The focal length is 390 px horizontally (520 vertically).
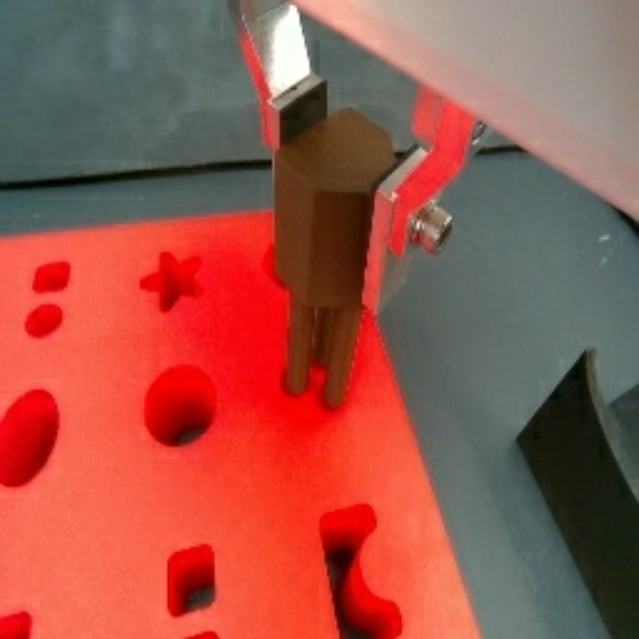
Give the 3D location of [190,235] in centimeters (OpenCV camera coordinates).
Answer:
(-7.8, -4.2, 25.1)

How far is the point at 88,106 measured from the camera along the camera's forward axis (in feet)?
1.095

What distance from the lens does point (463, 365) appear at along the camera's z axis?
28.7 centimetres

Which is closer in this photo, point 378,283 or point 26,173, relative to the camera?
point 378,283

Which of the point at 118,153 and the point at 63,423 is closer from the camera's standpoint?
the point at 63,423

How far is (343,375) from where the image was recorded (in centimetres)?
17.8

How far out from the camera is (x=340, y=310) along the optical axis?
0.154m

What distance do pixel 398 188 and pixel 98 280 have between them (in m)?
0.191

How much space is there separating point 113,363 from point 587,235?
0.425 metres

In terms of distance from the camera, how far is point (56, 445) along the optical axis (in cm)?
17.6

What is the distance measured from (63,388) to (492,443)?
0.831ft

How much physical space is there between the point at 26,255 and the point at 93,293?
0.161ft

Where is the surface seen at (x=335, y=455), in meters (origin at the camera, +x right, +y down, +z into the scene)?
(0.011, 0.048, 0.187)

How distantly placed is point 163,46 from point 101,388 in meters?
0.257

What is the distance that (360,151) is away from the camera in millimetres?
129

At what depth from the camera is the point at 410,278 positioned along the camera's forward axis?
0.327 metres

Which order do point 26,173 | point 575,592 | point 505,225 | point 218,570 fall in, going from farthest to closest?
point 505,225 → point 26,173 → point 575,592 → point 218,570

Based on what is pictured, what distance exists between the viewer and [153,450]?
17.9cm

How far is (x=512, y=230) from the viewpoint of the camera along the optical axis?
0.374 metres

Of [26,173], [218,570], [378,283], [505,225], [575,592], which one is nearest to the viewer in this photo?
[378,283]

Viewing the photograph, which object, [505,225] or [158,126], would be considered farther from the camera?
[505,225]

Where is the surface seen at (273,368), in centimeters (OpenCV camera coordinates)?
(-2.1, 1.8, 20.8)

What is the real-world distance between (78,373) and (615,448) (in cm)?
27.2
